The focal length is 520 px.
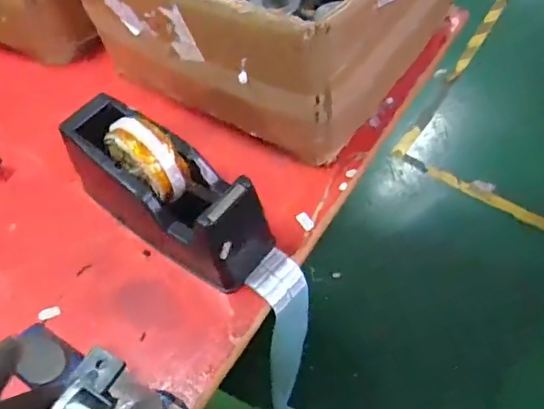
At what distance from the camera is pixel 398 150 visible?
147.4 centimetres

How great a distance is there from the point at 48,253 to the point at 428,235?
1135mm

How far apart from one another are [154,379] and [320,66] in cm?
28.7

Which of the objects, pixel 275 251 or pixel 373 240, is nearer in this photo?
pixel 275 251

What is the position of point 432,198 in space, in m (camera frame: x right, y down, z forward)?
(0.445, -0.018, 1.425)

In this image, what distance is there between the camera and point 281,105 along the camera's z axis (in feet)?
1.537

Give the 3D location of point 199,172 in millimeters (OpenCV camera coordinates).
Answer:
(-64, -28, 453)

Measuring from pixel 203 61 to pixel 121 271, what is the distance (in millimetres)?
210

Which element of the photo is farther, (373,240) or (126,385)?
(373,240)

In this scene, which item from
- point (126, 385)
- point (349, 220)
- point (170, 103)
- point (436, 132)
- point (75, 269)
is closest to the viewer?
point (126, 385)

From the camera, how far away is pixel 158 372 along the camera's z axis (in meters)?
0.425

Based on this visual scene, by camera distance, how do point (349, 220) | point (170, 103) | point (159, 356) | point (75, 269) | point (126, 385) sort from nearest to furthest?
point (126, 385)
point (159, 356)
point (75, 269)
point (170, 103)
point (349, 220)

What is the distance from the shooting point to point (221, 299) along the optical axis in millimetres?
459

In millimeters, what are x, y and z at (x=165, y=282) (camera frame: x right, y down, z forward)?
(-98, 72, 471)

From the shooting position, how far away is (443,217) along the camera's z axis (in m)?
1.430

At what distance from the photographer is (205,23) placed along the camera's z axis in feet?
1.409

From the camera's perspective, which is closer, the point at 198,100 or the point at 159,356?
the point at 159,356

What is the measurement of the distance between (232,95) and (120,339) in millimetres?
243

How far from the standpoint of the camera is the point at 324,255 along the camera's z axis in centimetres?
141.7

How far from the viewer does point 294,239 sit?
0.487 meters

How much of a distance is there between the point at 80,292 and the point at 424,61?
17.39 inches

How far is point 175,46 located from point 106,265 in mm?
216

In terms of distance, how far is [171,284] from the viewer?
0.470m
